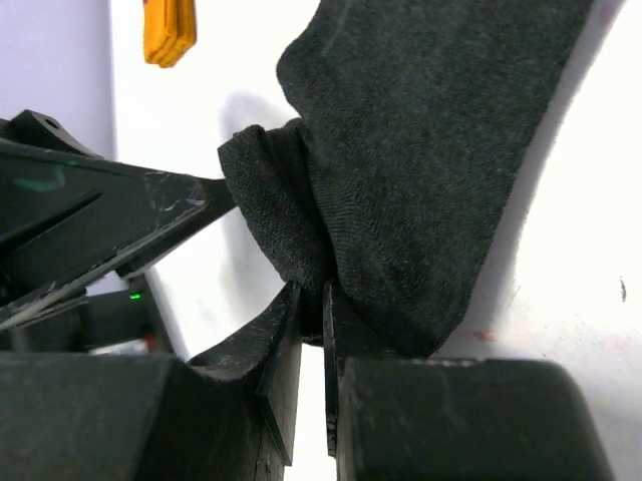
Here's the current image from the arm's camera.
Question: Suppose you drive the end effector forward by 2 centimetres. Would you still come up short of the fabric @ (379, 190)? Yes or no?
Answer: no

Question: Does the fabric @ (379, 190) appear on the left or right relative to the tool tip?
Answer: right

